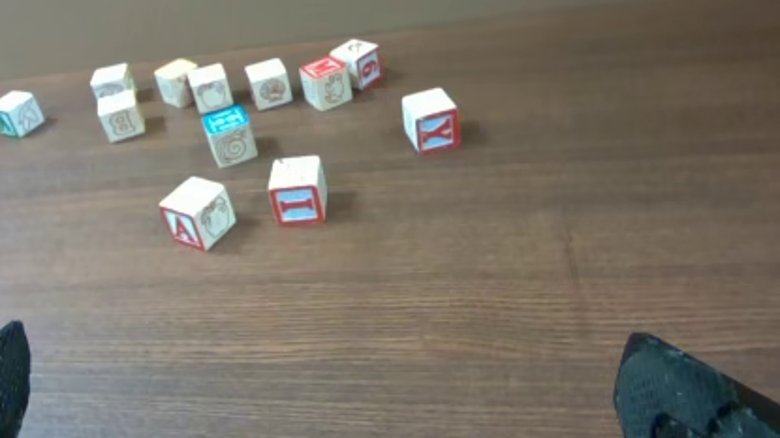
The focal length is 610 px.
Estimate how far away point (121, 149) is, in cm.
49.2
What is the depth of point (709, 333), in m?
0.262
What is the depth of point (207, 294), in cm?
33.7
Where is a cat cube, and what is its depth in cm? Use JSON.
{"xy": [17, 115], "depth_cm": 53.4}
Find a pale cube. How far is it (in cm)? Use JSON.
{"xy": [267, 72], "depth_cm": 49.8}
